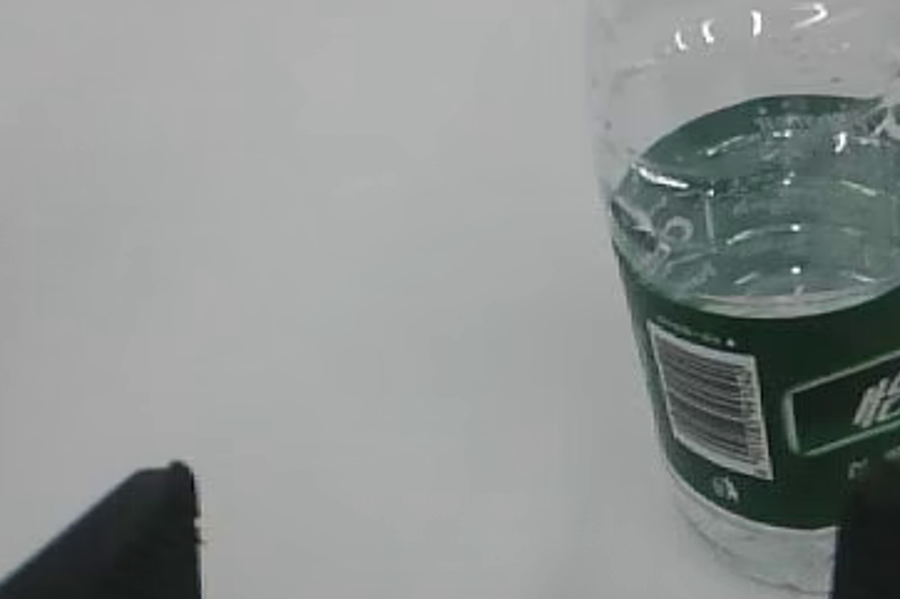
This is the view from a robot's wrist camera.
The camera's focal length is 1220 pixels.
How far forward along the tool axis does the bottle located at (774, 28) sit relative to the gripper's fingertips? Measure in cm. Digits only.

6.9

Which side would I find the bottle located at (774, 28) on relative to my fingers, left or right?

right

